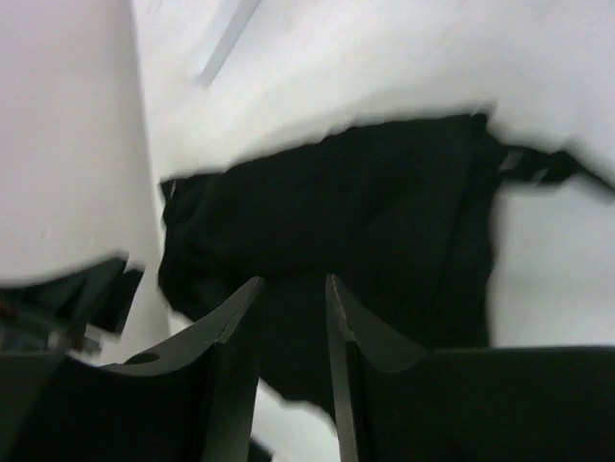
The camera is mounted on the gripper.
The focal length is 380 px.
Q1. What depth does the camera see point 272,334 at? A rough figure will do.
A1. 36 cm

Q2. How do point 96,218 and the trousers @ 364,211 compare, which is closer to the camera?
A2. the trousers @ 364,211

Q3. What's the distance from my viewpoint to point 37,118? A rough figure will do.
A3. 63 cm

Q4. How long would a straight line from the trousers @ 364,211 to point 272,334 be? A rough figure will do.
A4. 17 cm

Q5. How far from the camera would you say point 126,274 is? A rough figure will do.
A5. 39 cm

